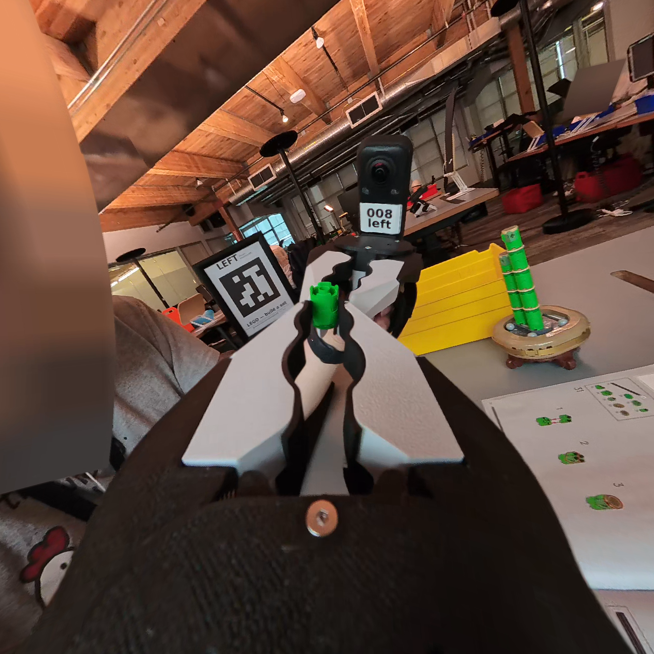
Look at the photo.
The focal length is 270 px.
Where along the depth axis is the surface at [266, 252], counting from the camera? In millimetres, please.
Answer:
928 mm
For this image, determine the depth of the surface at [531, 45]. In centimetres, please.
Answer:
217.4 cm
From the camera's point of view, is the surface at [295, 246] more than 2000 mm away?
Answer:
yes
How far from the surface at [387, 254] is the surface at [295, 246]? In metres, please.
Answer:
3.876 m
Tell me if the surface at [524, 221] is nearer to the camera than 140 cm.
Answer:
no
